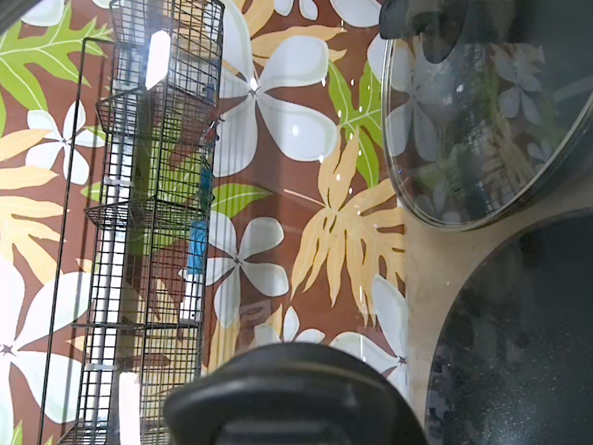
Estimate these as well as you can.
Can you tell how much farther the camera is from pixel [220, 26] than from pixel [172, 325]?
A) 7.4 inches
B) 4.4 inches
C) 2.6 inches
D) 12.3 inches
B
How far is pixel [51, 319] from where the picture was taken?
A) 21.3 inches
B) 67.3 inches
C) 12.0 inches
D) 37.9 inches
A
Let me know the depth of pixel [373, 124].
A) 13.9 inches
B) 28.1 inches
B
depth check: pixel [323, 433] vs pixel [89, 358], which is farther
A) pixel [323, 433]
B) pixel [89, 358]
B
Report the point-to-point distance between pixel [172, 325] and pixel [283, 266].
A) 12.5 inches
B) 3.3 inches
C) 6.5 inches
C
